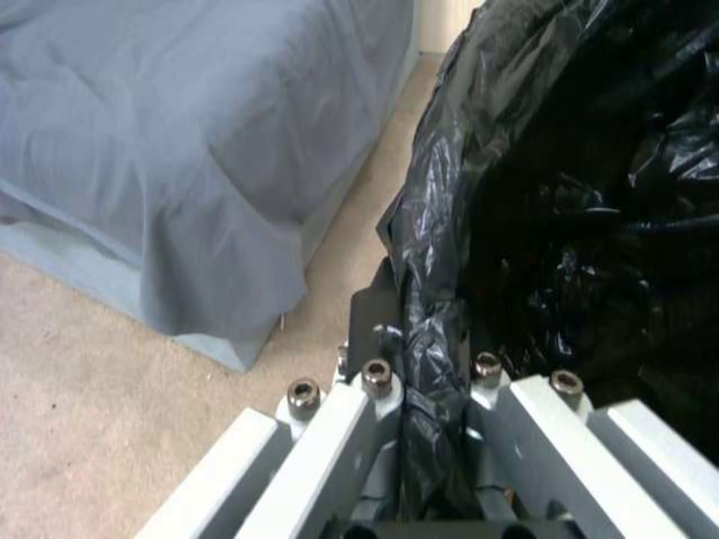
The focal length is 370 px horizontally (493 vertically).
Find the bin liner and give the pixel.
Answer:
(442, 194)

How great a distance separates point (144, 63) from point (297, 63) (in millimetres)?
176

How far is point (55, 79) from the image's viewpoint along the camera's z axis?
0.41m

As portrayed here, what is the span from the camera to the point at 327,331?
0.56 meters

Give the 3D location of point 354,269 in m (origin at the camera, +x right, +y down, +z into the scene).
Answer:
(-0.013, -0.009, 0.618)

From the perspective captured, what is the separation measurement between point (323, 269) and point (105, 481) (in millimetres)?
381

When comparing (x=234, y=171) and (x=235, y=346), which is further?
(x=235, y=346)

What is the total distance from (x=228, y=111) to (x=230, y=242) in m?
0.10

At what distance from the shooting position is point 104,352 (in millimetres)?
608

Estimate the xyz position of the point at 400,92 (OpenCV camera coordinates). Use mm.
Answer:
(92, -334, 884)

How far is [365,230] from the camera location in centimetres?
66.0

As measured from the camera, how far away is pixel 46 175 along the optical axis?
375 millimetres

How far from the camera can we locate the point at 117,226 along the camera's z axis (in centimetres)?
36.2

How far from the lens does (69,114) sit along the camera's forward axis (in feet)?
1.20

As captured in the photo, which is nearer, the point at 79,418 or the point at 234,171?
the point at 234,171

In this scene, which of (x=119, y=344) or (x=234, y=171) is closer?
(x=234, y=171)

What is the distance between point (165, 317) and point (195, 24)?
296mm

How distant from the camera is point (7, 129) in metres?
0.39
